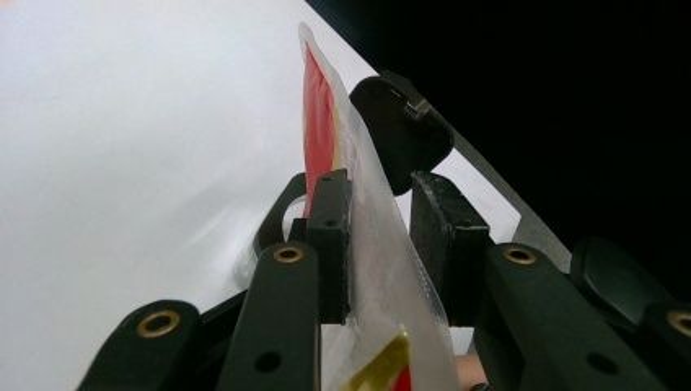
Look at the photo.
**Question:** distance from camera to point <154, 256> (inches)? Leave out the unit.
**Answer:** 10.1

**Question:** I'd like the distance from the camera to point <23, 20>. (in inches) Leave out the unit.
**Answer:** 11.3

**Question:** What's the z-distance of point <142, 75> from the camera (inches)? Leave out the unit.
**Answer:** 12.3

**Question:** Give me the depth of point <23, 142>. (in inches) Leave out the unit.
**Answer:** 9.8

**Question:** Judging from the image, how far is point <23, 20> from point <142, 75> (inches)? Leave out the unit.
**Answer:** 3.6

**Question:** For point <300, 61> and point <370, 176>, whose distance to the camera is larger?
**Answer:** point <300, 61>

